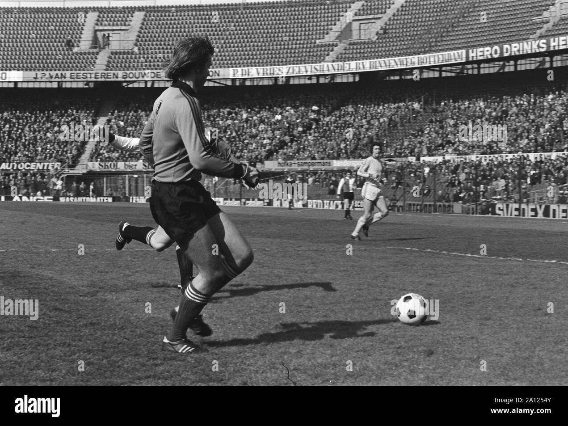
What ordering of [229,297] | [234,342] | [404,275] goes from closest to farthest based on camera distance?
[234,342] → [229,297] → [404,275]

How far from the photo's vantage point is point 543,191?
29.3 m

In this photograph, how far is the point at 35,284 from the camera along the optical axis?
8346mm

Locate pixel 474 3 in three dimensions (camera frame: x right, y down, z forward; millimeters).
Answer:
(13964, -15372, 47961)

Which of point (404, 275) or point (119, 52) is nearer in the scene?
point (404, 275)

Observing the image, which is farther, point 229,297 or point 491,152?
point 491,152

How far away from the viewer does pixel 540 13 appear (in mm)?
42841

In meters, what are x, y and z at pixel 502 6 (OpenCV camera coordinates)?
(15.22, -14.41, 45.65)

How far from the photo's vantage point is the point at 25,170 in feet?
157

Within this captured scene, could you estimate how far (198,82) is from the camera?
518cm

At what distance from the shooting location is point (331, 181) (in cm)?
3894

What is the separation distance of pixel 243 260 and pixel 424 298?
299cm

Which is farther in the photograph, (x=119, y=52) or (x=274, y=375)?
(x=119, y=52)

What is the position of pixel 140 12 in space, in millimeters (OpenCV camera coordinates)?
(-12845, -17872, 58322)

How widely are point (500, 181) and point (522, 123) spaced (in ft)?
24.2

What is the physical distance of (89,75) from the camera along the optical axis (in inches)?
2051

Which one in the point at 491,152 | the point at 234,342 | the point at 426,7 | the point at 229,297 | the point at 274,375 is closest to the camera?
the point at 274,375

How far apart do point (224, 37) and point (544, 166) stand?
110ft

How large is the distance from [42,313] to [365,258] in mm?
6670

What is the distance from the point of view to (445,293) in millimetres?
8144

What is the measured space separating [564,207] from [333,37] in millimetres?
28956

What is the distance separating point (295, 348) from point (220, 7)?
56.8 meters

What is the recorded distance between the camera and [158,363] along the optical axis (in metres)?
4.93
